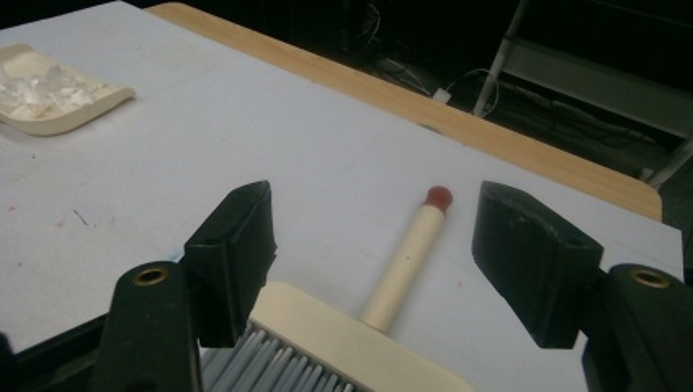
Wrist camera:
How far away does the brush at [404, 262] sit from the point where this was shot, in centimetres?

25.8 cm

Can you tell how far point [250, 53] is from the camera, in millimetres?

520 mm

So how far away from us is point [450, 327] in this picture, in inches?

9.3 in

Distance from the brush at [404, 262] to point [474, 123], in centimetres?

26.3 cm

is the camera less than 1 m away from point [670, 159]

no

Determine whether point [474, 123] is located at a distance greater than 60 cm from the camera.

no

